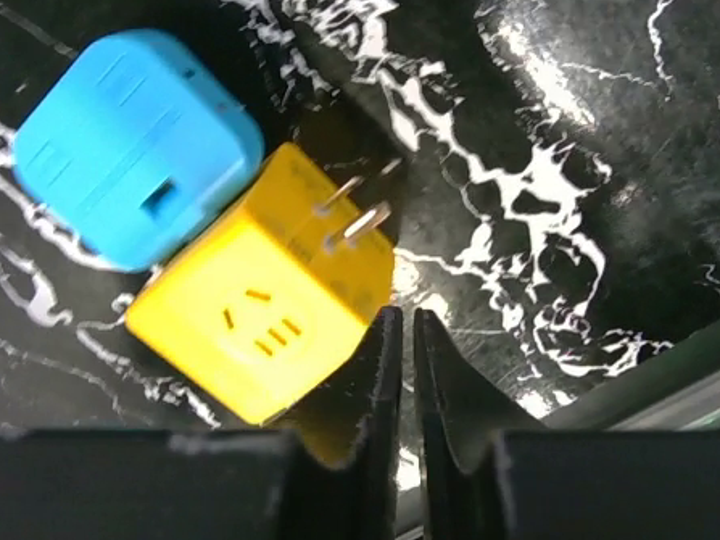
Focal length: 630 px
Tell me the depth offset from pixel column 614, row 34 to pixel column 672, row 332. 0.055 m
Along the viewing direction, how far away is pixel column 213, row 2? 0.206 m
How far off is pixel column 535, row 145 from whoever took this picture? 0.216 m
So how far is pixel column 519, row 162 from pixel column 12, row 260? 0.207 m
What distance separates pixel column 519, row 231 from the camera? 0.234 m
